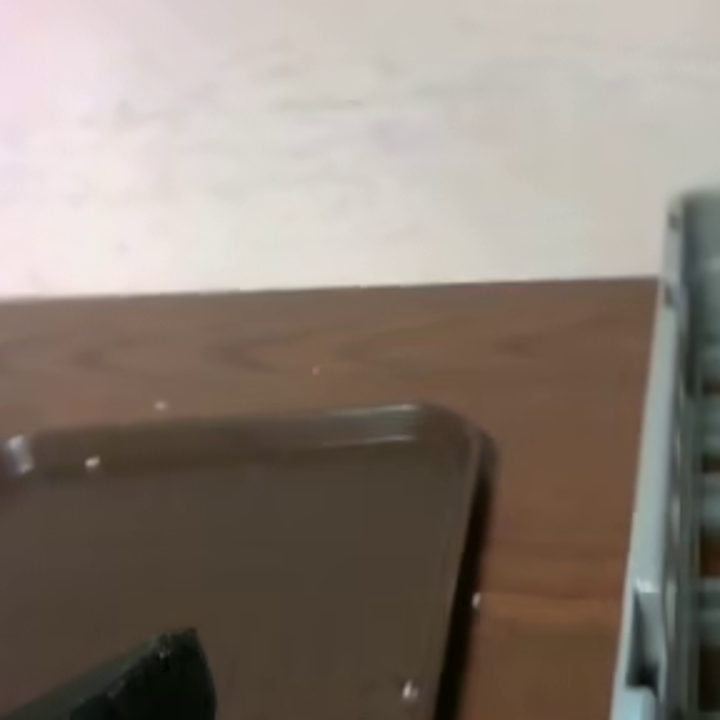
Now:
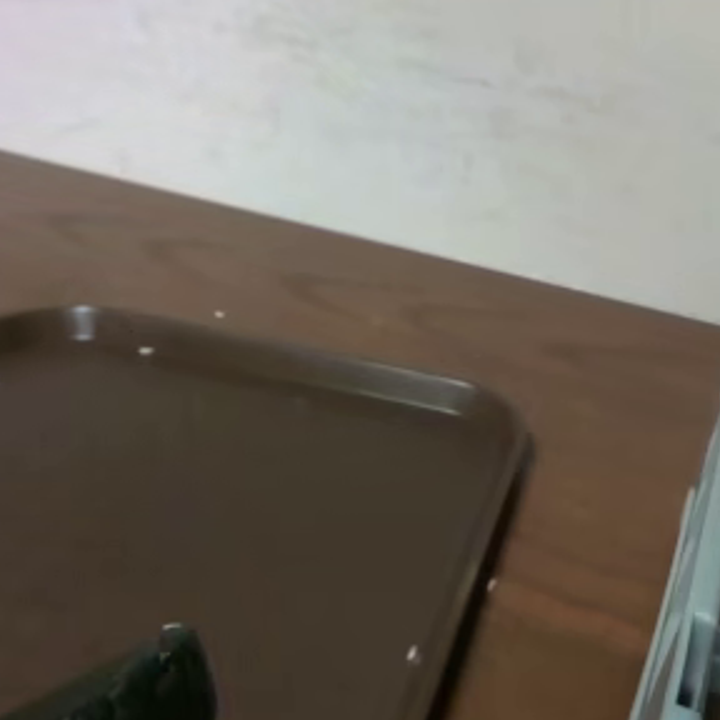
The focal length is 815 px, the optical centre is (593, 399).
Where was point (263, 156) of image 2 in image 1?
[167, 236]
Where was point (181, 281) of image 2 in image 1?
[115, 383]
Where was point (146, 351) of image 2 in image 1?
[92, 462]
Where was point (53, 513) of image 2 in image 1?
[29, 651]
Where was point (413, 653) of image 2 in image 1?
[409, 690]
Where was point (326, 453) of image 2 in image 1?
[288, 515]
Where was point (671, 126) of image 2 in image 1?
[551, 92]
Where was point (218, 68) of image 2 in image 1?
[95, 162]
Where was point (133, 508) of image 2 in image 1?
[107, 623]
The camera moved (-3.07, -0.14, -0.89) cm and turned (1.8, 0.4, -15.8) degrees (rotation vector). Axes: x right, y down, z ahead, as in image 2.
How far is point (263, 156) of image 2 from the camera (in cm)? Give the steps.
Match in image 1: (167, 236)
Lens distortion: small
Without the rotation = (167, 236) rotated by (-1.8, -0.4, 15.8) degrees = (220, 152)
Parallax in x = 220 − 263 = -43 px
Pixels from centre = 220 − 593 = -373 px
Depth = (focal length × move right − pixels from centre × move ahead) ÷ parallax = (815 × (-3.07) − (-373) × (-0.89)) ÷ (-43) = (-2502.05 − 331.97) ÷ (-43) = -2834.02 ÷ (-43) = 65.9 cm
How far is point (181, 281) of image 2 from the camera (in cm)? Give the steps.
Match in image 1: (115, 383)
Lens distortion: small
Without the rotation = (115, 383) rotated by (-1.8, -0.4, 15.8) degrees = (128, 278)
Parallax in x = 128 − 181 = -53 px
Pixels from centre = 128 − 593 = -465 px
Depth = (focal length × move right − pixels from centre × move ahead) ÷ parallax = (815 × (-3.07) − (-465) × (-0.89)) ÷ (-53) = (-2502.05 − 413.85) ÷ (-53) = -2915.9 ÷ (-53) = 55.0 cm
